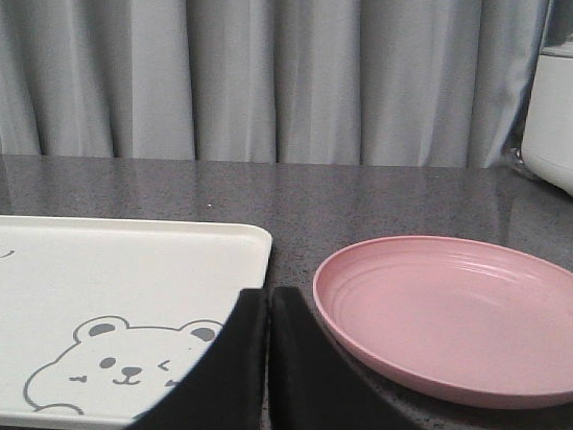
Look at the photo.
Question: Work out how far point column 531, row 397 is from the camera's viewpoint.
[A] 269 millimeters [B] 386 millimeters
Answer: [A]

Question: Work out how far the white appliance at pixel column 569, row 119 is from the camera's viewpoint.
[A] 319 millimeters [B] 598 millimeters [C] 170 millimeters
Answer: [B]

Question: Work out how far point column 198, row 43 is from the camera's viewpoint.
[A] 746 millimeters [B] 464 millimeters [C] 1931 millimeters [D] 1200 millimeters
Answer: [A]

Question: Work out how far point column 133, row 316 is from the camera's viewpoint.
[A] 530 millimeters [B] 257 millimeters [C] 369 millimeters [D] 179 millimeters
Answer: [C]

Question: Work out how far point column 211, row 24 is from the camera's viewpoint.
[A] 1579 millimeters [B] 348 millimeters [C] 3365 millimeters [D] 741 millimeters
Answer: [D]

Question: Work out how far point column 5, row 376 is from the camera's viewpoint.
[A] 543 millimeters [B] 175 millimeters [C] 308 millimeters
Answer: [C]

